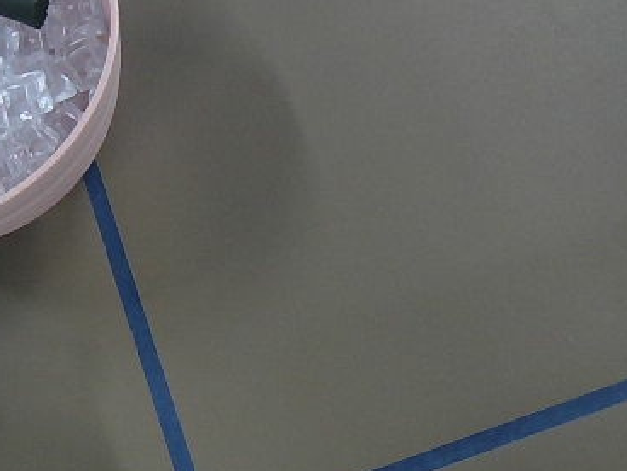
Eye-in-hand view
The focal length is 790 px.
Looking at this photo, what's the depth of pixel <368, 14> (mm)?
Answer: 474 mm
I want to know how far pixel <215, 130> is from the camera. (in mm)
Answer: 449 mm
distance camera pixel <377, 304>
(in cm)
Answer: 41.8 cm
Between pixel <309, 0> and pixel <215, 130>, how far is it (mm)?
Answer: 98 mm
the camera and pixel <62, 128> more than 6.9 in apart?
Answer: yes
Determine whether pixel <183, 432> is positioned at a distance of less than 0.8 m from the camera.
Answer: yes
